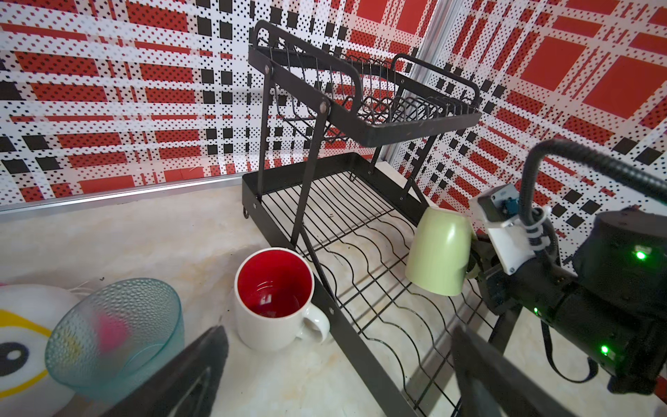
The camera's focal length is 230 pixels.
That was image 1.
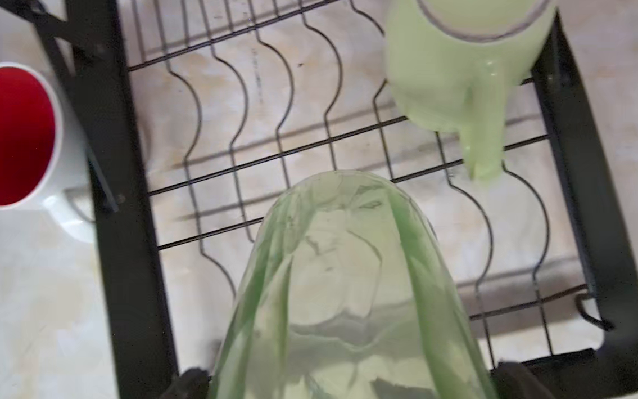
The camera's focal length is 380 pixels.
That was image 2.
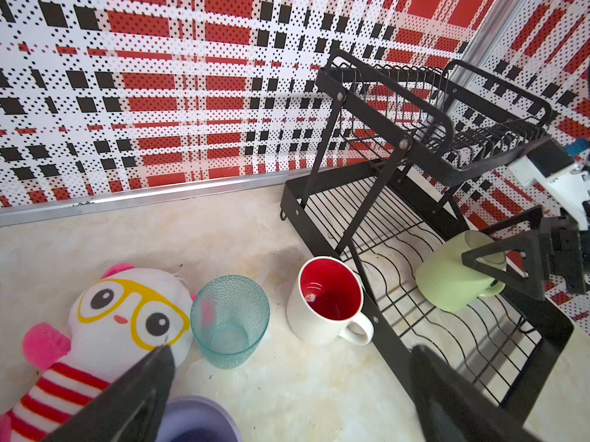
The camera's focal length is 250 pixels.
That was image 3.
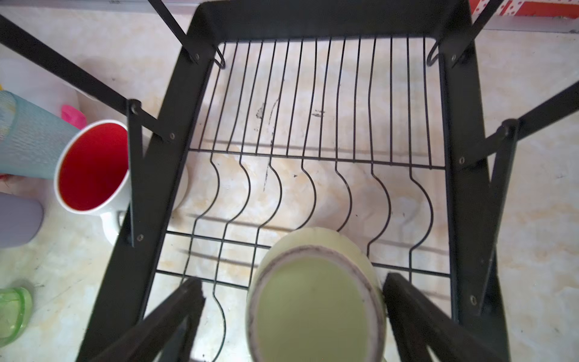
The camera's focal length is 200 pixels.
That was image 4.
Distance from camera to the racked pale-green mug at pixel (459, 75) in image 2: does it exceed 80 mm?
yes

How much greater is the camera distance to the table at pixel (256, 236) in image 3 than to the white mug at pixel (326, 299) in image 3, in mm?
64 mm

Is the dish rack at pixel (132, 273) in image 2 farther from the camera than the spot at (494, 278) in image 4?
yes

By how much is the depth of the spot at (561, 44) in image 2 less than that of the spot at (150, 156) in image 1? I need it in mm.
231 mm

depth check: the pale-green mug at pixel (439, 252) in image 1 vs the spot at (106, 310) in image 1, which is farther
the pale-green mug at pixel (439, 252) in image 1

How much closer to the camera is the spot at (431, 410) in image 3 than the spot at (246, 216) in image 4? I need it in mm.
148 mm

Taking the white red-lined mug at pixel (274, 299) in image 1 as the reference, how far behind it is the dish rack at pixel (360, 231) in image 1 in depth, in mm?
150 mm

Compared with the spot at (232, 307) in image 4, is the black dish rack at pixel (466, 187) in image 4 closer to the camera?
yes

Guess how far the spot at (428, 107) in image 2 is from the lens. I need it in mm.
206 mm

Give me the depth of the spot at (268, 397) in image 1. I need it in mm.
247 mm

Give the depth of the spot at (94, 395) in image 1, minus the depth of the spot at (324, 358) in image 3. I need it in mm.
-170 mm

